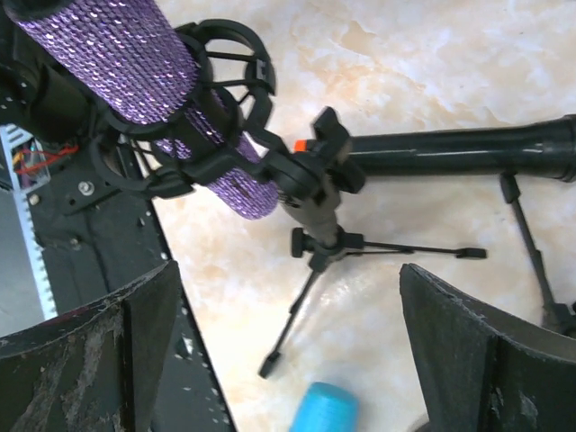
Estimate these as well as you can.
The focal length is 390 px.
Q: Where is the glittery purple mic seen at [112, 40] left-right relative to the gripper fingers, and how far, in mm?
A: left by 58 mm
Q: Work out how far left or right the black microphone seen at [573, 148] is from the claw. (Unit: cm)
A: right by 19.5 cm
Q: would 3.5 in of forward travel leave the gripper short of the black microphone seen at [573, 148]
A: yep
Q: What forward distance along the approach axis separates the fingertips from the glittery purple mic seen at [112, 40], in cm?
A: 4.7 cm
